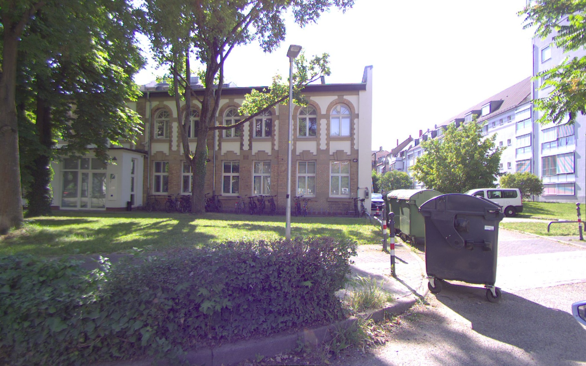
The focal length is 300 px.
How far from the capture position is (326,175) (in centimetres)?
1873

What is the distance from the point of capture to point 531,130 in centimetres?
3668

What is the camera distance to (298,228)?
9.33 m

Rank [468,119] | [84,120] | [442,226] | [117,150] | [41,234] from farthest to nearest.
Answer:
[468,119] → [117,150] → [84,120] → [41,234] → [442,226]

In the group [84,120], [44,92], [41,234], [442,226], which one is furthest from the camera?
[84,120]

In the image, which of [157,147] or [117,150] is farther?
[157,147]

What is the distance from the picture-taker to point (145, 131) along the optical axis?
2049 centimetres

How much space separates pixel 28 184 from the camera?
1298cm

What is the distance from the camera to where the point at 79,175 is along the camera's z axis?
19.1 meters

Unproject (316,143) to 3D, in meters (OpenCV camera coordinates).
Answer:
(1.30, -2.53, 18.79)

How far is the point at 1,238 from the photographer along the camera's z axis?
6.56 m

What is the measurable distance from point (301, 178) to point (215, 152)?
5.91m

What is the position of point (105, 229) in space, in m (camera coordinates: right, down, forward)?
(-5.42, 1.22, 8.57)

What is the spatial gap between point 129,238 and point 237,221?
13.4 ft

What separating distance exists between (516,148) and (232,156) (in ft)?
129

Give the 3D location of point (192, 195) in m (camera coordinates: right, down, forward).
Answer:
(-4.68, 0.47, 13.72)

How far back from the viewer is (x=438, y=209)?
422 centimetres

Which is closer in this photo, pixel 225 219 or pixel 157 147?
pixel 225 219

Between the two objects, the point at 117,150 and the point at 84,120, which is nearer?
the point at 84,120

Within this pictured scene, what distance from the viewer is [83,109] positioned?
12442mm

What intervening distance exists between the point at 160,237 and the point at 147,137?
15.4 meters

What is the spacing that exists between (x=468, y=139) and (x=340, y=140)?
17682 mm

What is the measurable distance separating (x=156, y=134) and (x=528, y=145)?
1650 inches
